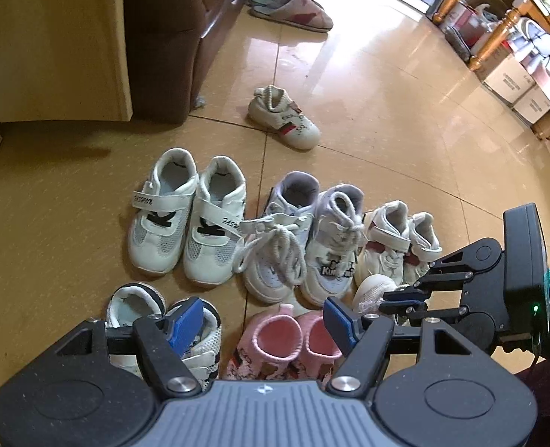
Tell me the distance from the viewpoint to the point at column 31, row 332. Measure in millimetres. 238 millimetres or so.
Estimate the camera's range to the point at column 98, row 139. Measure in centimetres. Depth: 37.0 centimetres.
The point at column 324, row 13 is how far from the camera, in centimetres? Estimated at 67.2 centimetres.
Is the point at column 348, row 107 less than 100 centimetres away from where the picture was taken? yes
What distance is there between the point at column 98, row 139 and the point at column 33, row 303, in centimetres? That's roughly 26.8 centimetres.
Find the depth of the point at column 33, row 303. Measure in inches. 9.9 inches from the camera.
